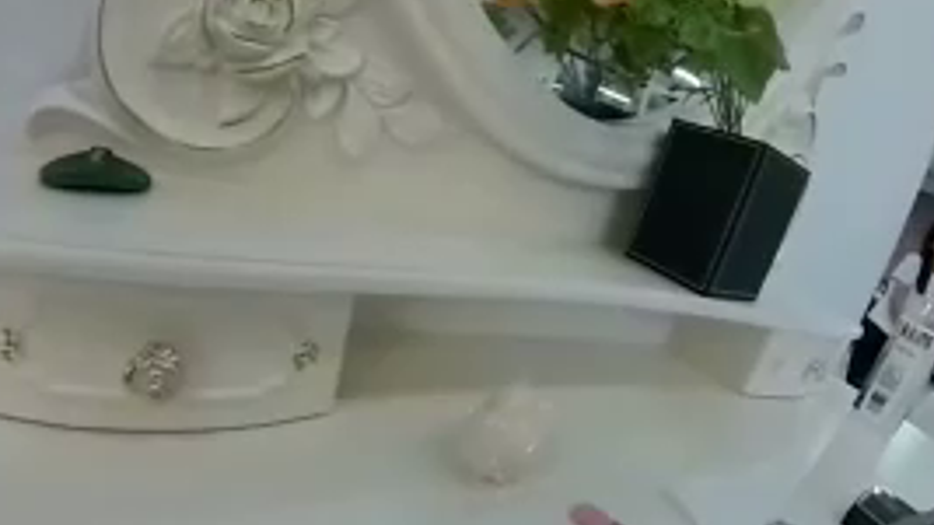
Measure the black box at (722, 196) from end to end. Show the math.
Real size ≈ 11.8 cm
Edge pixels: (691, 290), (743, 137)
Size in pixels = sqrt((743 - 691)^2 + (290 - 137)^2) = 162 px
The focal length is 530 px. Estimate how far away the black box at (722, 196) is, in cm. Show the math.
Distance = focal length * real size / size in pixels = 530 * 11.8 / 162 = 38.6 cm
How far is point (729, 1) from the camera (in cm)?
27.3
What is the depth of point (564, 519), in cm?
25.1
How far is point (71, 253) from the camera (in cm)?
16.6
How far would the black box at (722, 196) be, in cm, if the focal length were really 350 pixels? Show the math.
Distance = focal length * real size / size in pixels = 350 * 11.8 / 162 = 25.5 cm
